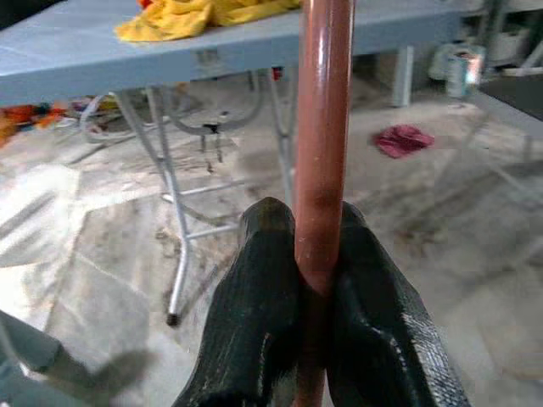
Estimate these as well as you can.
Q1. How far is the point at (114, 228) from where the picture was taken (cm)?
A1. 130.6 cm

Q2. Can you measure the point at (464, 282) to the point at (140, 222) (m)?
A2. 1.114 m

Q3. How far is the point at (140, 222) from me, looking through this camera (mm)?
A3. 1318 mm

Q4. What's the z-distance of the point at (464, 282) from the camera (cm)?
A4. 97.7 cm

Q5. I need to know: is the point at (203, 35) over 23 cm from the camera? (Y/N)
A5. Y

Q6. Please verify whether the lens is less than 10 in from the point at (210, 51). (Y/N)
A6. N

